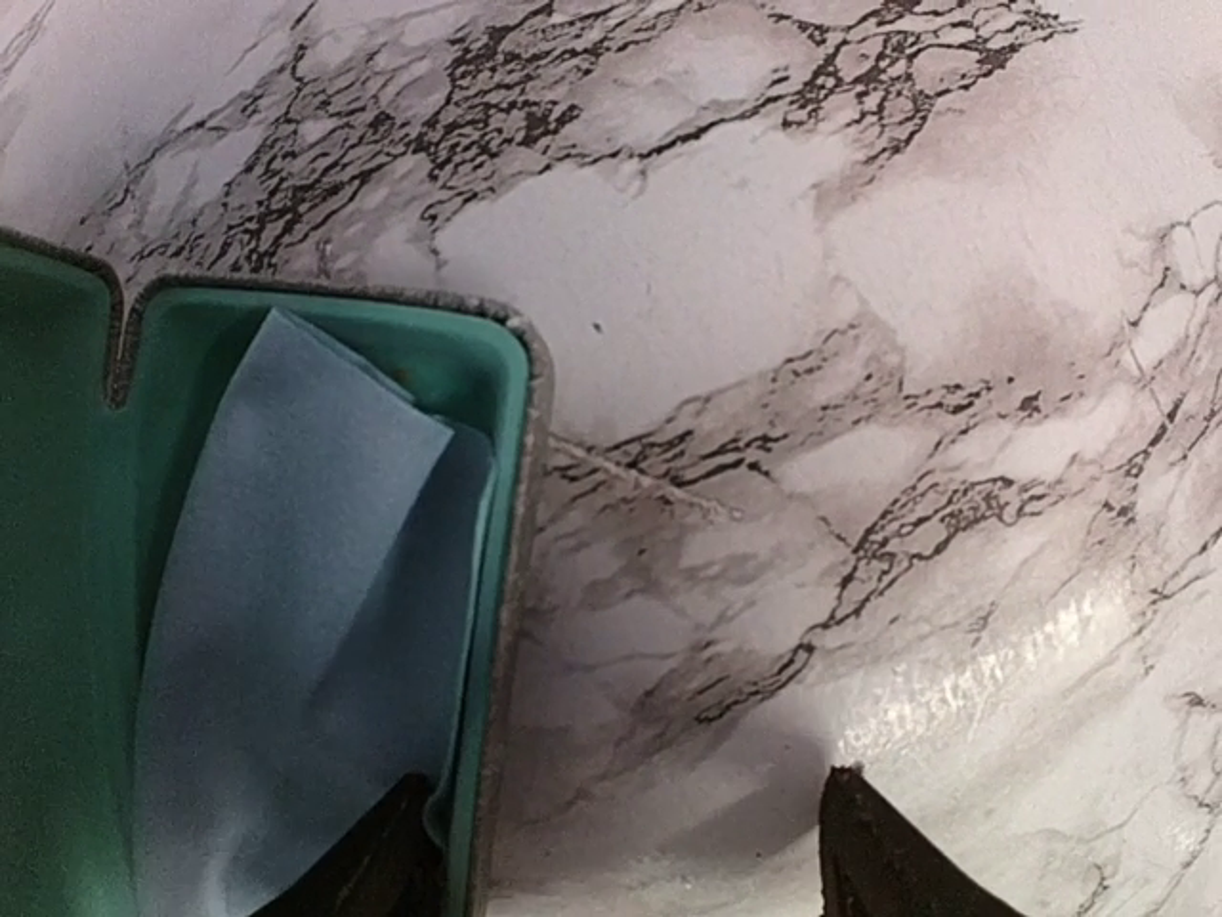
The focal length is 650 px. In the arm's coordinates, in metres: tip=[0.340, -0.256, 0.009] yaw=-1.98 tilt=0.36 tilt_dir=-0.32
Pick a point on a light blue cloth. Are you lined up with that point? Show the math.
Light blue cloth: pixel (308, 654)
Spot straight below the gripper: (629, 796)
Error right in the image ≈ -0.047 m
Error up in the image ≈ 0.028 m
Image right, in the arm's axes = (cos(yaw), sin(yaw)) = (cos(-1.98), sin(-1.98)) = (-0.398, -0.917)
Image up, in the arm's axes = (-sin(yaw), cos(yaw)) = (0.917, -0.398)
Move = error right × image right + error up × image up = -0.047 × (-0.398, -0.917) + 0.028 × (0.917, -0.398) = (0.044, 0.032) m
New position = tip + move = (0.340, -0.256) + (0.044, 0.032) = (0.384, -0.224) m
Length of the move = √(0.044² + 0.032²) = 0.054 m
Lined up (within 0.02 m)? 0.054 ≥ 0.02, so no
